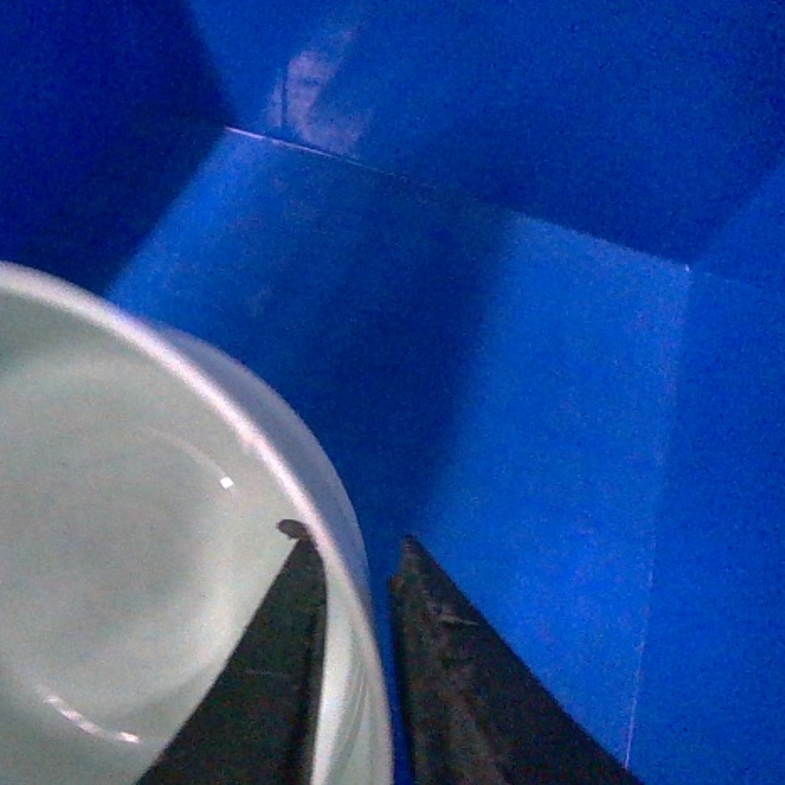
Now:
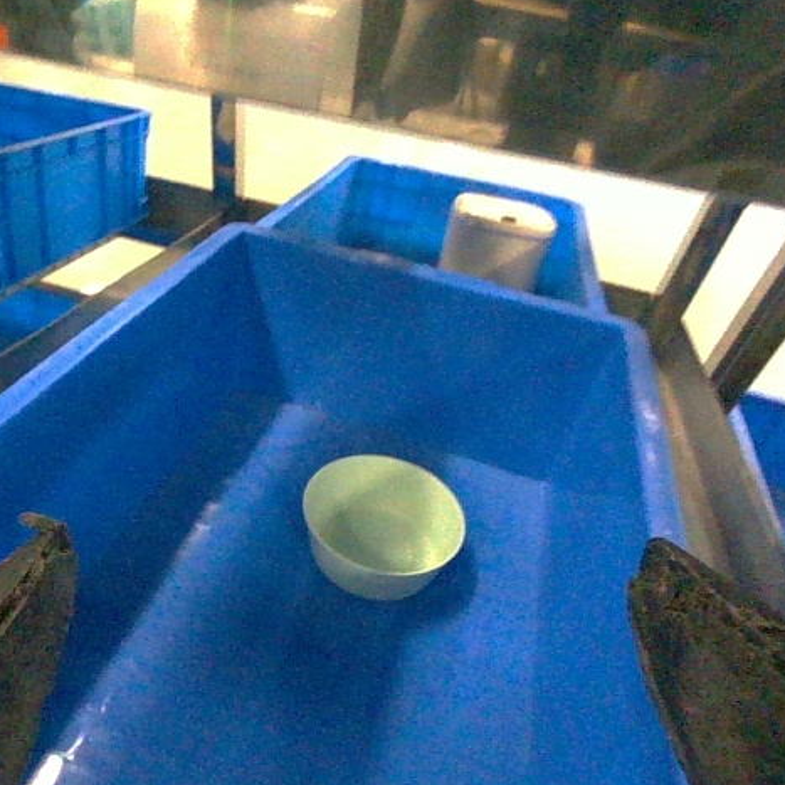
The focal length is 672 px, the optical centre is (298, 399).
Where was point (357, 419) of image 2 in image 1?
[353, 151]
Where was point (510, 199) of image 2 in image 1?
out of view
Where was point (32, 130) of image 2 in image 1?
out of view
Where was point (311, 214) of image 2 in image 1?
out of view
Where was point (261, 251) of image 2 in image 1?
out of view
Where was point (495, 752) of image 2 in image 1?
out of view
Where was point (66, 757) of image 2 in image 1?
out of view
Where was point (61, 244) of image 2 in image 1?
out of view
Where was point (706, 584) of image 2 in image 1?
on the gripper
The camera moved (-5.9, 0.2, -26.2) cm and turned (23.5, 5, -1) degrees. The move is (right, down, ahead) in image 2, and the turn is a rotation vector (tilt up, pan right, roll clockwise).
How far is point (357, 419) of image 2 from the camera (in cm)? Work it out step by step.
Match in image 1: (353, 151)
Lens distortion: small
Without the rotation = (353, 151) rotated by (-23.5, -5, 1) degrees = (294, 438)
Shift in x = 294 - 357 = -63 px
Pixels from centre = 294 - 298 = -4 px
Depth = (focal length × move right - pixels from centre × move ahead) / shift = (672 × (-5.9) - (-4) × (-26.2)) / (-63) = (-3964.8 - 104.8) / (-63) = -4069.6 / (-63) = 64.6 cm
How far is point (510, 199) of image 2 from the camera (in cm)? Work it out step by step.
Match in image 1: out of view, so can't triangulate
Depth by eye ≈ 88.9 cm
